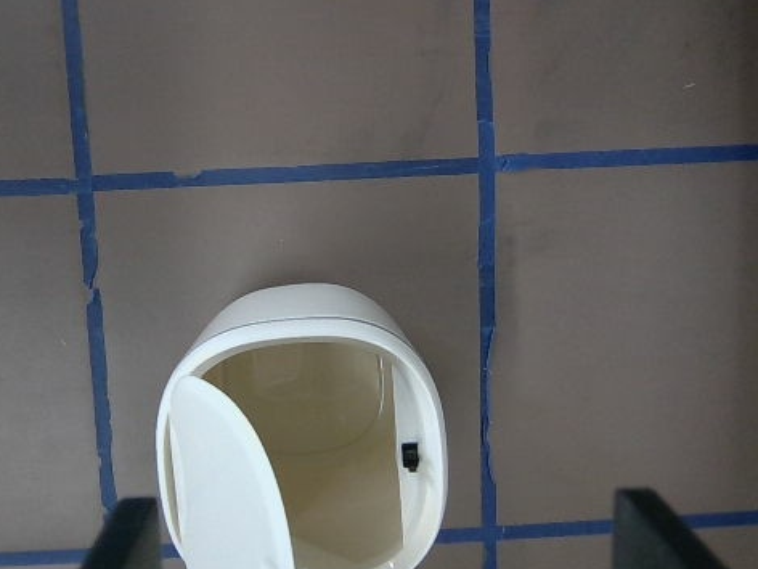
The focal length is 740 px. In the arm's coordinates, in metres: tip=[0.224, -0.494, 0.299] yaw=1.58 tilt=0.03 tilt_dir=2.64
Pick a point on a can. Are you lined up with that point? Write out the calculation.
Can: at (307, 449)
Where the gripper would land: (348, 342)
Error right in the picture: about -0.021 m
Error up in the picture: about -0.092 m
Picture right, in the arm's axes = (cos(yaw), sin(yaw)) = (cos(1.58), sin(1.58)) = (-0.009, 1.000)
Picture up, in the arm's axes = (-sin(yaw), cos(yaw)) = (-1.000, -0.009)
Move = error right * picture right + error up * picture up = -0.021 * (-0.009, 1.000) + (-0.092) * (-1.000, -0.009) = (0.092, -0.020) m
Goal = tip + move = (0.224, -0.494) + (0.092, -0.020) = (0.316, -0.514) m
Length of the move = sqrt(0.092^2 + (-0.020)^2) = 0.094 m
Lined up (within 0.02 m)? 0.094 >= 0.02, so no
